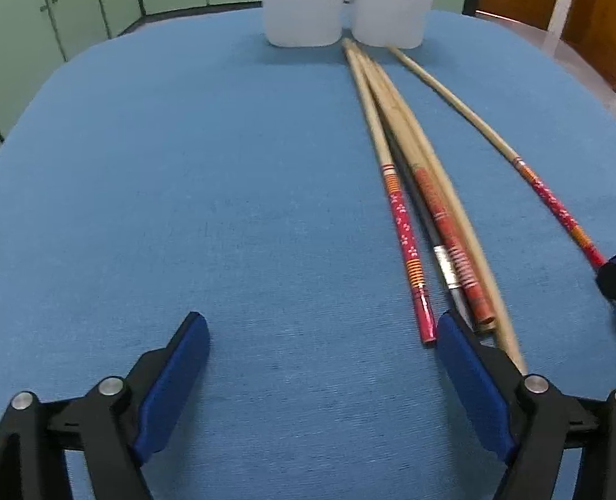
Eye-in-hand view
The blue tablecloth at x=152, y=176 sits 0.168 m from the camera.
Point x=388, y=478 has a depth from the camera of 0.094 m.
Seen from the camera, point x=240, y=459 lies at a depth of 0.098 m.
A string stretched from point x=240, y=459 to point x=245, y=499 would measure 0.015 m.
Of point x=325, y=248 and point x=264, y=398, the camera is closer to point x=264, y=398.
